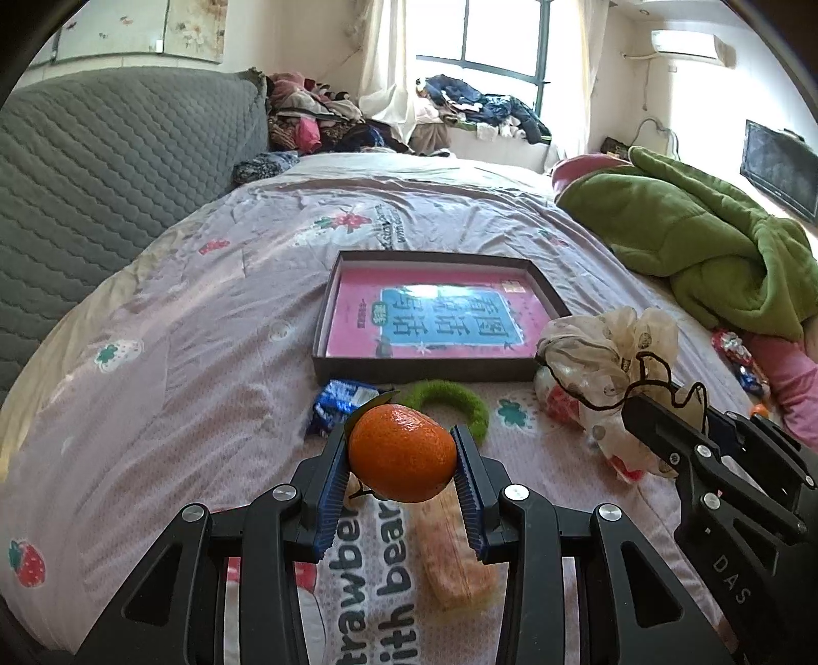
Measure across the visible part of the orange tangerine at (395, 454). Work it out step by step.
Real span ≈ 3.1 cm
Opposite edges: (369, 489), (425, 415)
Span in pixels = sqrt((425 - 369)^2 + (489 - 415)^2) = 93 px
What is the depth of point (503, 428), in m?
0.26
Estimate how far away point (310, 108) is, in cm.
141.5
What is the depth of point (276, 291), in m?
0.41
